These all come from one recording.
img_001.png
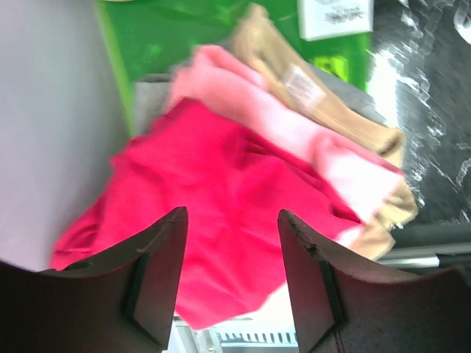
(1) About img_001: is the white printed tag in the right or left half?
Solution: right
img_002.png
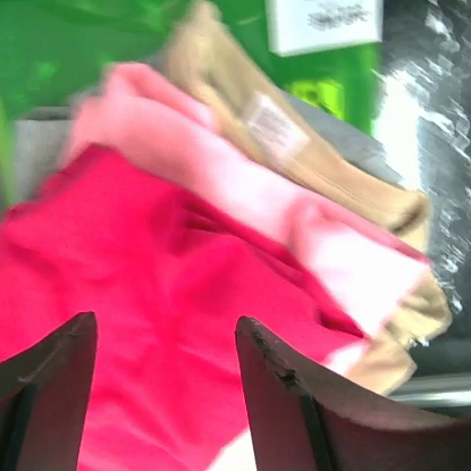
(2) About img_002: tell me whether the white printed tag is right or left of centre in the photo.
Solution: right
